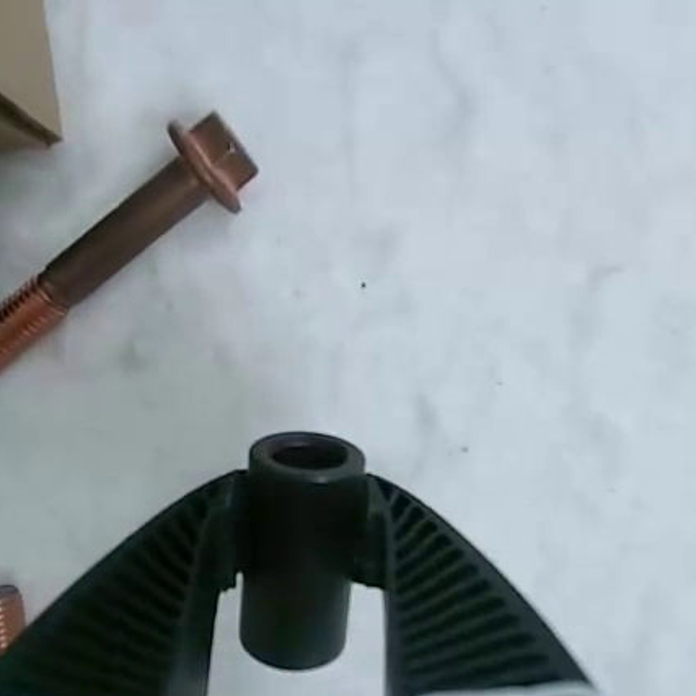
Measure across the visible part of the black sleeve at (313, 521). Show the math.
Physical size ≈ 4.0 cm
Opposite edges: (307, 669), (318, 433)
Size in pixels = sqrt((318 - 307)^2 + (669 - 433)^2) = 236 px
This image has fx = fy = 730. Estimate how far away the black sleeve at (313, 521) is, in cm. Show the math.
Distance = focal length * physical size / size in pixels = 730 * 4.0 / 236 = 12.4 cm
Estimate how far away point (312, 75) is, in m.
0.15
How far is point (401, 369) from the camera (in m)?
0.15
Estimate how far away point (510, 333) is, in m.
0.15
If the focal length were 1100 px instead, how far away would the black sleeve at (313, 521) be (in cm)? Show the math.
Distance = focal length * physical size / size in pixels = 1100 * 4.0 / 236 = 18.6 cm
